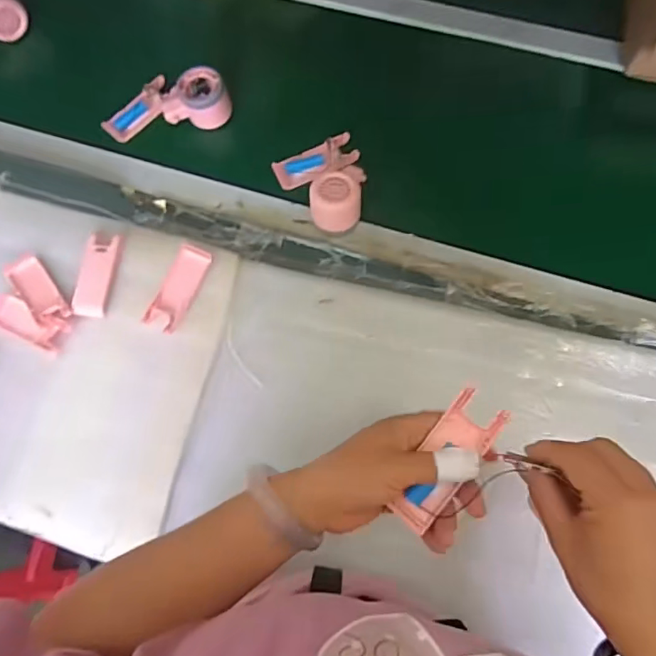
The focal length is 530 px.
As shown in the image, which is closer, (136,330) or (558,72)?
(136,330)

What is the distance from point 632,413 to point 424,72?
653 millimetres

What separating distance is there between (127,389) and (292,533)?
0.320m

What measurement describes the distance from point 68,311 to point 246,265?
211mm

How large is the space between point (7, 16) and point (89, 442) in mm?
597

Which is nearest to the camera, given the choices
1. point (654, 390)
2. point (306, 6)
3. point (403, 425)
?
point (403, 425)

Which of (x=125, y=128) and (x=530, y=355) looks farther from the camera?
(x=125, y=128)

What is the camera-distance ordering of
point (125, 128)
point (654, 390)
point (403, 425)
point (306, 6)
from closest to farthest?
point (403, 425) → point (654, 390) → point (125, 128) → point (306, 6)

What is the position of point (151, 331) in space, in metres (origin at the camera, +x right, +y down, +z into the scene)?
(-0.198, 0.004, 0.604)

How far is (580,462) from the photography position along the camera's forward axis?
0.318m

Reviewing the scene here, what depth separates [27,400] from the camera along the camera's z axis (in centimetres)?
60.8

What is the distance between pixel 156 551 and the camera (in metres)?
0.351

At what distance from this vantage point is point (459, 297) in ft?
1.972

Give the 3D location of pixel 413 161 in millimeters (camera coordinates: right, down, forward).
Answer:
(162, -312, 972)

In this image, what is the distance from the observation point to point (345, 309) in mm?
608

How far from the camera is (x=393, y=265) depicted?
0.610 meters

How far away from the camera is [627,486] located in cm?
29.5

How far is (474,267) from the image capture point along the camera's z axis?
597 mm

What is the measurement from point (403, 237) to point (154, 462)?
37.4 cm

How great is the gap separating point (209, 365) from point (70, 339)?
166mm

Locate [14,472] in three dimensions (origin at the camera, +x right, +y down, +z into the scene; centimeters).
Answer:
(-34.0, 15.6, 59.1)

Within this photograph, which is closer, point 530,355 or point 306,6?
point 530,355

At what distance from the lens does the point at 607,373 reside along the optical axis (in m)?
0.544
